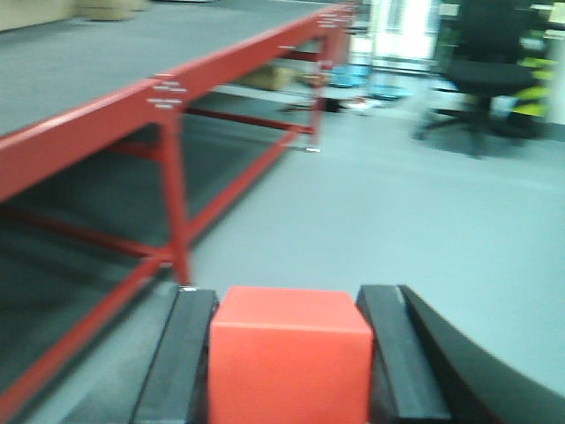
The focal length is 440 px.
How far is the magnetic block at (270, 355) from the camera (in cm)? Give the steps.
Physical size ≈ 3.4 cm
Opposite edges: (210, 355), (371, 355)
Size in the image = 371 − 210 = 161 px
Distance = focal length × physical size / size in the image = 440 × 3.4 / 161 = 9.3 cm
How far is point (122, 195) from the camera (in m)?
2.155
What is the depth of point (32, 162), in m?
0.835
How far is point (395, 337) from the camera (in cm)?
9.5
